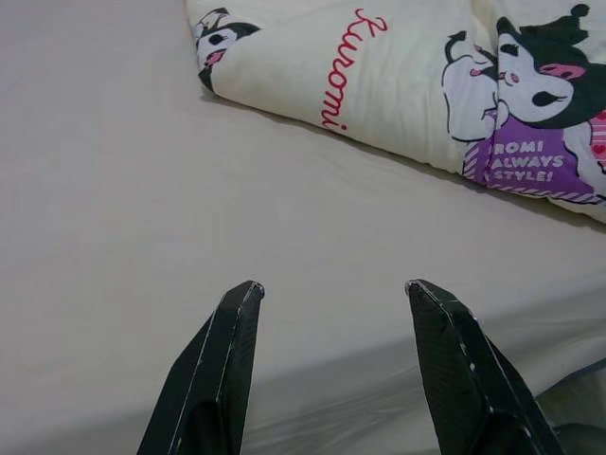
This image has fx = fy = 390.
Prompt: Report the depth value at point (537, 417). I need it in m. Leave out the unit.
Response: 0.065

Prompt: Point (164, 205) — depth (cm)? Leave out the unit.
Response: 36.2

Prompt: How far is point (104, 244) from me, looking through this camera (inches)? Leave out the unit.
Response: 12.9

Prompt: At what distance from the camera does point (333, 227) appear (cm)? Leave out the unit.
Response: 35.5

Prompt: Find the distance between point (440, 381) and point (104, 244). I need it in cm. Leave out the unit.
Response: 31.6

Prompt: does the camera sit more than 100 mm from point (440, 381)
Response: no

